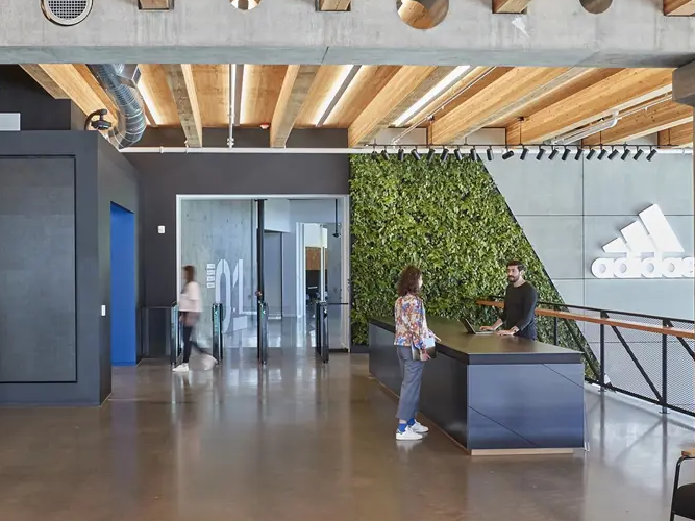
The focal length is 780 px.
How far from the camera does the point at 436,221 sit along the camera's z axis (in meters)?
11.6

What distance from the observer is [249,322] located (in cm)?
1460

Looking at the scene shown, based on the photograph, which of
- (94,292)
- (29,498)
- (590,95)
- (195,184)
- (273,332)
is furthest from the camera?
(273,332)

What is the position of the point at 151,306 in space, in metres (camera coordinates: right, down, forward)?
(-2.83, 0.67, 10.99)

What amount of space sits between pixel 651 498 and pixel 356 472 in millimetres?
1791

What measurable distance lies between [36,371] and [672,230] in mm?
9382

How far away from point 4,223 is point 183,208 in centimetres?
437

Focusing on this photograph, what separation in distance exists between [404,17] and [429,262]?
5459mm

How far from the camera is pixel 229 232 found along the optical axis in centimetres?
1344

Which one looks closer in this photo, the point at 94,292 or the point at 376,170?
the point at 94,292

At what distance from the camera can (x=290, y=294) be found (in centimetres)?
1526

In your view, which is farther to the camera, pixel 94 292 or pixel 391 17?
pixel 94 292

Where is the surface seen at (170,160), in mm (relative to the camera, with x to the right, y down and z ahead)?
(-2570, -1445, 11082)

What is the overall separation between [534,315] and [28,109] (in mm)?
5363

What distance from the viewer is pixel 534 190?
470 inches

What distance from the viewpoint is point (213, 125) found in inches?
439

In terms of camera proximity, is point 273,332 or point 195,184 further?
point 273,332

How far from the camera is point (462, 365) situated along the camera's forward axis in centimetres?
596

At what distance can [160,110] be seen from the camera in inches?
392

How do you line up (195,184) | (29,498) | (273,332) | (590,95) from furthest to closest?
(273,332)
(195,184)
(590,95)
(29,498)

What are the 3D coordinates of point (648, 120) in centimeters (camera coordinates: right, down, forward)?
(379, -178, 1035)

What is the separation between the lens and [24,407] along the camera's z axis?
7208 millimetres

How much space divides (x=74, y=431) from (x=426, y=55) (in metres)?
4.06
